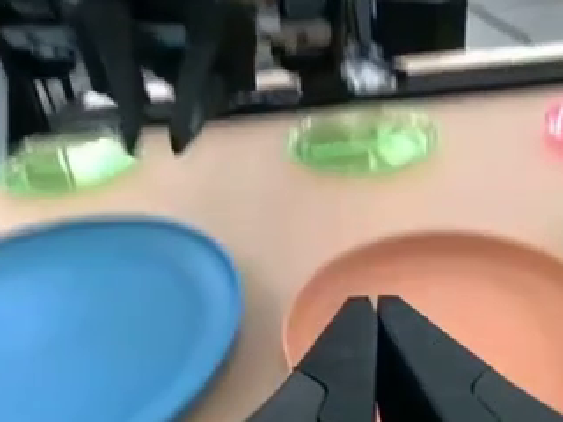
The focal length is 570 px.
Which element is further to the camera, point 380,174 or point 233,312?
point 380,174

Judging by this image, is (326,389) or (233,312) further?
(233,312)

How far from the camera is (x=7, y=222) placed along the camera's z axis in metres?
0.527

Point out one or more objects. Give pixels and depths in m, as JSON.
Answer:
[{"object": "salmon plate", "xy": [491, 319], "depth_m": 0.340}]

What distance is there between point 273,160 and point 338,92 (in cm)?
16.4

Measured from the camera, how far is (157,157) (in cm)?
62.2

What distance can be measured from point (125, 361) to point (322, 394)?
286 millimetres

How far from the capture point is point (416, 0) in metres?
2.493

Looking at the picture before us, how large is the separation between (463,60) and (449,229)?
0.408m

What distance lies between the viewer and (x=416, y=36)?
2543mm

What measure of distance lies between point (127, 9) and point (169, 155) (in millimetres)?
338

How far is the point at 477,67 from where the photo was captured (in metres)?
0.734

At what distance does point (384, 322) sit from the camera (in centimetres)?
9.2

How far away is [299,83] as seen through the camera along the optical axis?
700 millimetres

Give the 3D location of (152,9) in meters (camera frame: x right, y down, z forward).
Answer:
(-0.062, -0.098, 0.289)

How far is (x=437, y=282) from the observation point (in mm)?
379

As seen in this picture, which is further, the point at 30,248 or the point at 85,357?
the point at 30,248

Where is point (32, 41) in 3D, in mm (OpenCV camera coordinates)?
(-279, -190, 675)
